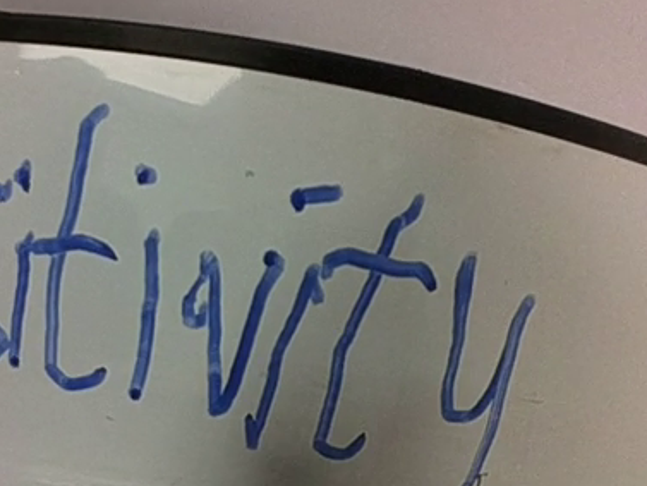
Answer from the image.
What is the true 3D distance from the surface at [453, 60] to the surface at [349, 399] in centimeters? Leave out the unit.
=> 38.7
What's the depth to the surface at [246, 311] in centimeters? Leave out the unit.
=> 12.1
Need to know the nearer one: the surface at [122, 201] or the surface at [493, 14].
=> surface at [122, 201]
